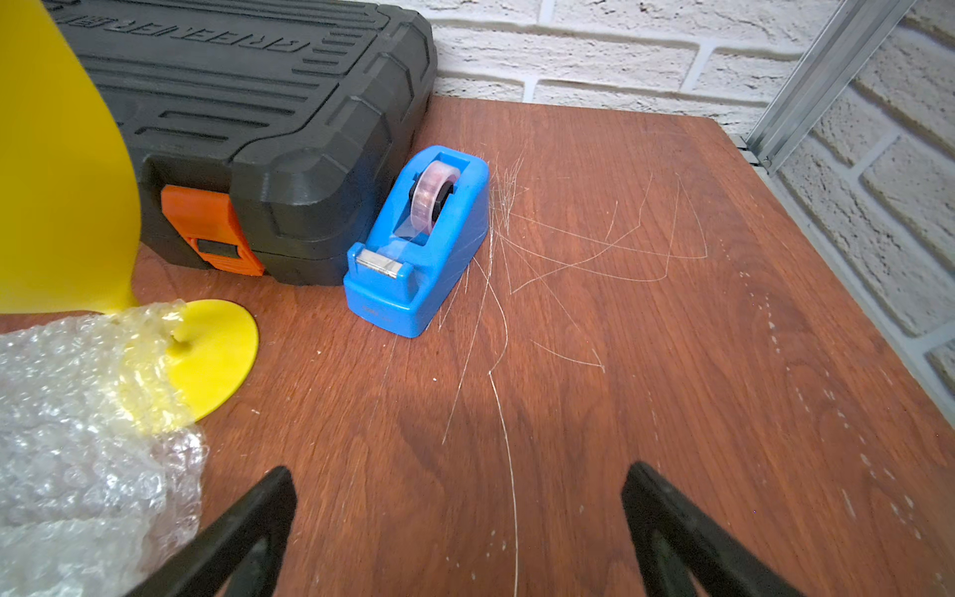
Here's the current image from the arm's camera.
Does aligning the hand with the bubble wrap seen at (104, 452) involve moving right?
no
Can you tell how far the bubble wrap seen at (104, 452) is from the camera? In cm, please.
~15.1 cm
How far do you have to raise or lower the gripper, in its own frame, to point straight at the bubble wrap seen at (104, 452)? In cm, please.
down: 3.9 cm
